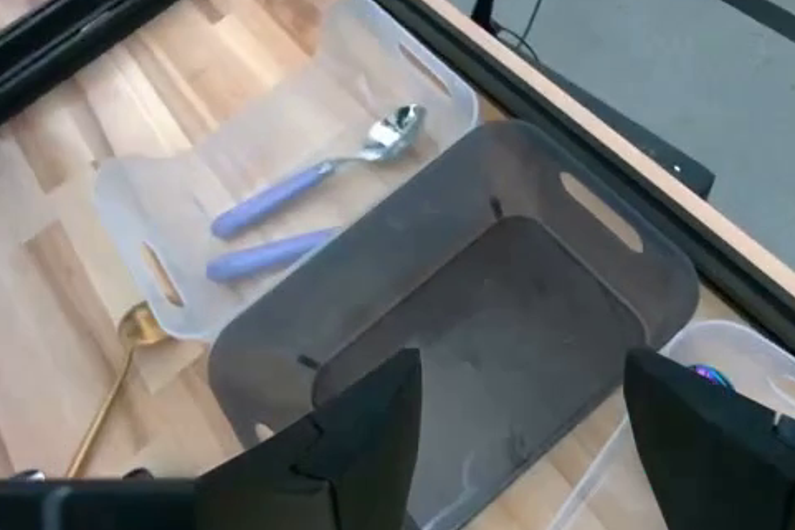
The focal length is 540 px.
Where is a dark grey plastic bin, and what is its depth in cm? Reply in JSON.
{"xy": [481, 273], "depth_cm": 32.7}
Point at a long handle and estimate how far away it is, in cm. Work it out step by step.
Location: (261, 203)
Edge pixels: (214, 232), (337, 161)
Apparent span = √((337 - 214)² + (232 - 161)²) = 142 px
True span ≈ 9.7 cm
Depth = focal length × true span / apparent span = 540 × 9.7 / 142 = 36.9 cm
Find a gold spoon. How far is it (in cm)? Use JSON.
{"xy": [141, 332], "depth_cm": 34.9}
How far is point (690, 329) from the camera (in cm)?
21.9
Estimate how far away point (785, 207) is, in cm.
117.8
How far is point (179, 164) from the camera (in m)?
0.40
